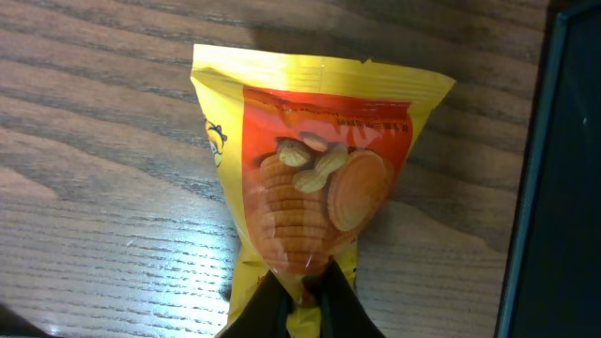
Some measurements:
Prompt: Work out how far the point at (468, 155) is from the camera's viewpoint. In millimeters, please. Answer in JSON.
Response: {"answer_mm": 111}

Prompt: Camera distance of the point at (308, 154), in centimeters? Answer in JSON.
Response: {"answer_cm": 7.2}

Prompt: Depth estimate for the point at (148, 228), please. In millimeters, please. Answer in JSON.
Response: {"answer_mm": 111}

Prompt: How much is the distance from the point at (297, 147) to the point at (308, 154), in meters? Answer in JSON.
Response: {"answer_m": 0.003}

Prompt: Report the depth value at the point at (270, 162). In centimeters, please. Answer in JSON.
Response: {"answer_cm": 7.3}

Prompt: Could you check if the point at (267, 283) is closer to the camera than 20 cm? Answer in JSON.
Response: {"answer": true}

